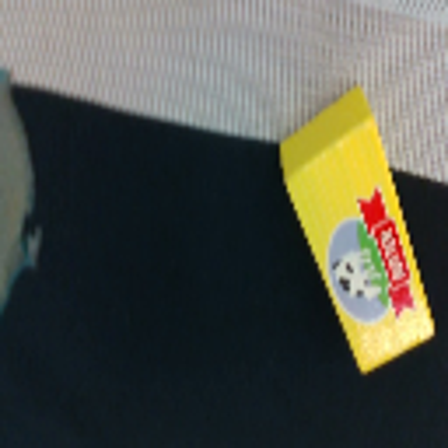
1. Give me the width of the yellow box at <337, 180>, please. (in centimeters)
roughly 3.4cm
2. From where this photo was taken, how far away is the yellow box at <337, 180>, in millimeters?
roughly 156mm
